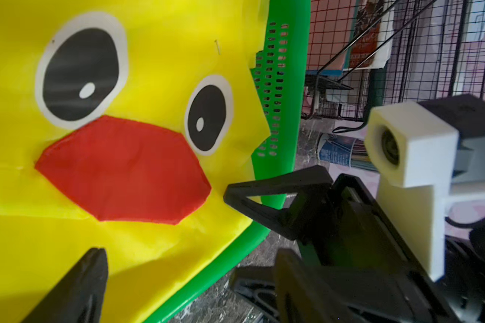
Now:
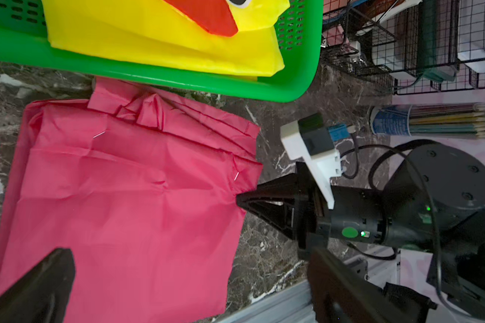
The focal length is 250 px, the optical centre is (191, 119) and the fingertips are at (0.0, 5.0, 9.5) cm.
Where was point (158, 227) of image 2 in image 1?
out of view
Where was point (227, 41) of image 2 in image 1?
[199, 215]
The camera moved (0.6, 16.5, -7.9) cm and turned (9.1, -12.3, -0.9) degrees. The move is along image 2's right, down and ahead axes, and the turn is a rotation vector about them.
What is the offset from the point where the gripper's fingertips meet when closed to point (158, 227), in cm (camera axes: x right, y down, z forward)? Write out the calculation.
Same point in image 1: out of view, so can't triangulate
Depth by eye: about 28.4 cm
Right of the camera: about -3.8 cm
Down from the camera: about 11.5 cm
Offset = (right, down, depth) - fingertips = (-3.8, 11.5, 28.4) - (0.0, 5.0, 9.5) = (-3.8, 6.5, 18.9) cm
Between the fingers? no
